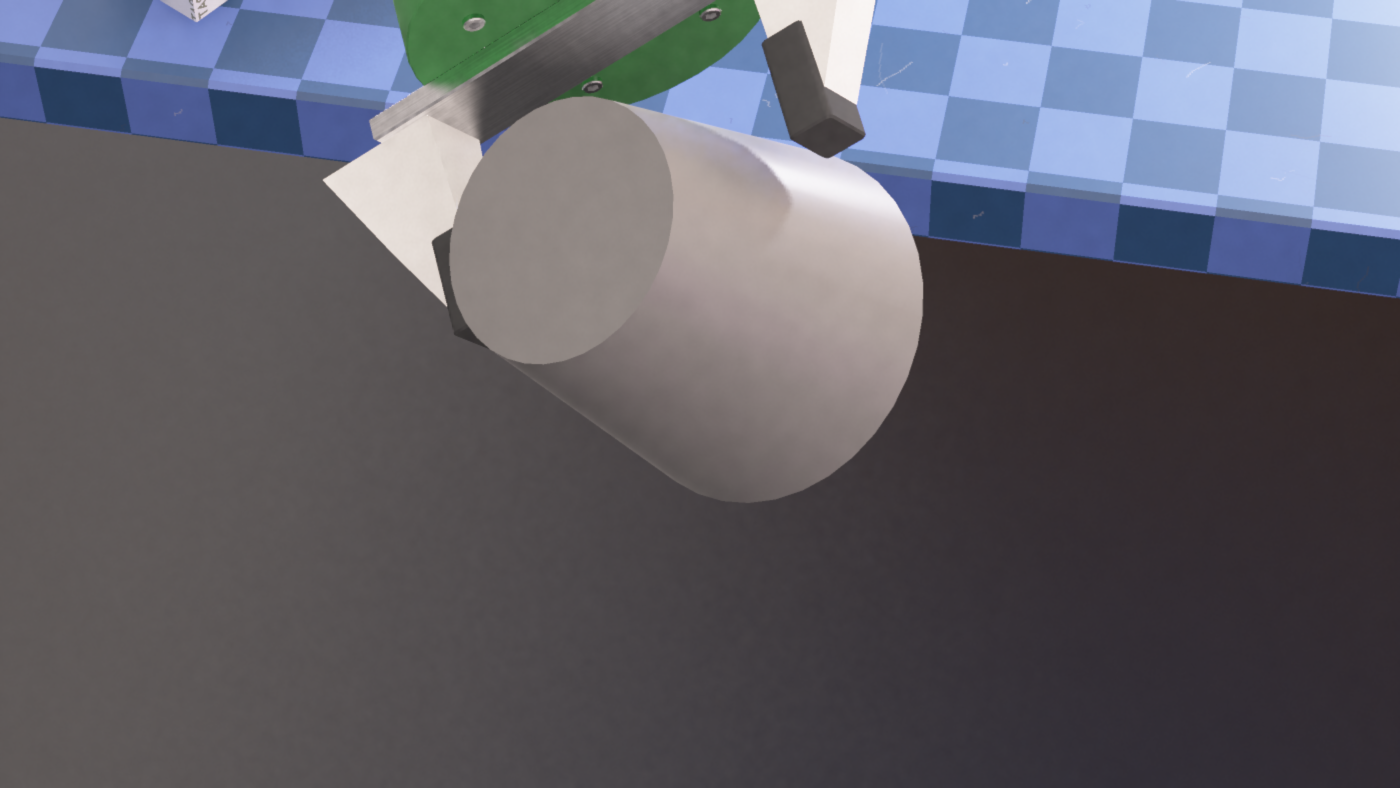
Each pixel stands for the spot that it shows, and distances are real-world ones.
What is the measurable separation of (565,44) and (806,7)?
0.065 m

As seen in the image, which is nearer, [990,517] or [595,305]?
[595,305]

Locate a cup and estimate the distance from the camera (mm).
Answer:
[692, 290], 649 mm

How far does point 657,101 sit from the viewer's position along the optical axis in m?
1.060

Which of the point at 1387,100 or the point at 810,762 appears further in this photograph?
the point at 810,762

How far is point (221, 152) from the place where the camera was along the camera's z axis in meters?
2.320

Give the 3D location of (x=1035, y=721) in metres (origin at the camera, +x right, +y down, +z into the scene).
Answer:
(0.204, 0.199, 1.978)

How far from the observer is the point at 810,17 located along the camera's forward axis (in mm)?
675

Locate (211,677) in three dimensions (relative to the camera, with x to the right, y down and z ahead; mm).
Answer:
(-302, 175, 2008)

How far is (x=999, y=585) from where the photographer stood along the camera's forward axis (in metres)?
2.048

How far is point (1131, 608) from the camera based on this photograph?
6.676ft

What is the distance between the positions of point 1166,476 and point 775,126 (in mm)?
1100

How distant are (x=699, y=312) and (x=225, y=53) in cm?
46.4

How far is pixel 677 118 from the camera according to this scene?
67.3cm

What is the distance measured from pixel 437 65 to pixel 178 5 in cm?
39.0

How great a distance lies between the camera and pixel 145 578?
2061 millimetres

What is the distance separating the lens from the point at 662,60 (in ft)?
2.436

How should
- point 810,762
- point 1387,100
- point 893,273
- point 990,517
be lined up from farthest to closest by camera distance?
point 990,517 → point 810,762 → point 1387,100 → point 893,273
